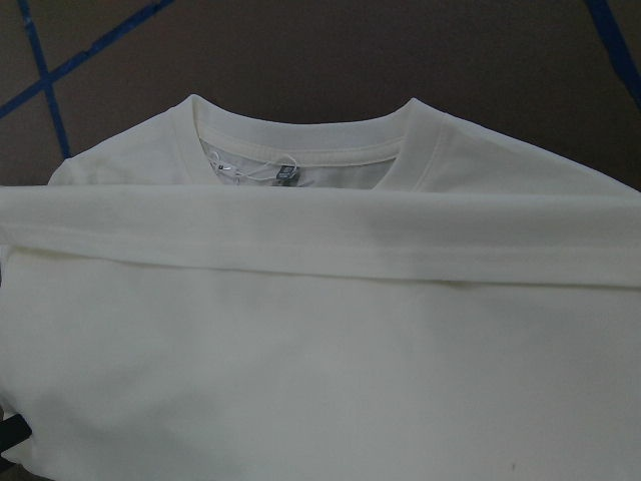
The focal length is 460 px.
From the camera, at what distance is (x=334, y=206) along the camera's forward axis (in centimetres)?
28.7

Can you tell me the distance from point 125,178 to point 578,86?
0.317 m

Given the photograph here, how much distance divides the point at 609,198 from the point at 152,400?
0.312 meters

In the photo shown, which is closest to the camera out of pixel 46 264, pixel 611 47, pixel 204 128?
pixel 611 47

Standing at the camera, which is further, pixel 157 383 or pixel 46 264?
pixel 46 264

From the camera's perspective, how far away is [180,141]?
0.346 metres

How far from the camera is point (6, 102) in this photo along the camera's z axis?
41.5 cm

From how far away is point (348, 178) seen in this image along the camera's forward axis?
30.3 centimetres

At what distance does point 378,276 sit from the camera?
0.944ft

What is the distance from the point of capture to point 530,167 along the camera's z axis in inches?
10.42

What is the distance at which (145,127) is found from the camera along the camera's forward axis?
356 mm

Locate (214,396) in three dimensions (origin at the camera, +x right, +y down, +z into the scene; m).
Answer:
(-0.073, 0.107, 0.314)

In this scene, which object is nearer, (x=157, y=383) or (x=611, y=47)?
(x=611, y=47)

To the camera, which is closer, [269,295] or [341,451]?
[341,451]

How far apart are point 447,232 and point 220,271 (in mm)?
157

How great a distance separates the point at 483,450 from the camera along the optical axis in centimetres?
26.1

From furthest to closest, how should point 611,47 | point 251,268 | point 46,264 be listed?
point 46,264 > point 251,268 > point 611,47

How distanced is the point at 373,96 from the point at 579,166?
0.422 ft

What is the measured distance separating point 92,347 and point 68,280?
60mm

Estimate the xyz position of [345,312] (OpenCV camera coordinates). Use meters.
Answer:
(0.015, 0.046, 0.294)

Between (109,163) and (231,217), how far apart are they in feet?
0.423

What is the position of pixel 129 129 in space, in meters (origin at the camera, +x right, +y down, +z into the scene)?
(-0.150, -0.085, 0.361)

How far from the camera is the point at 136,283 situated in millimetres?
348
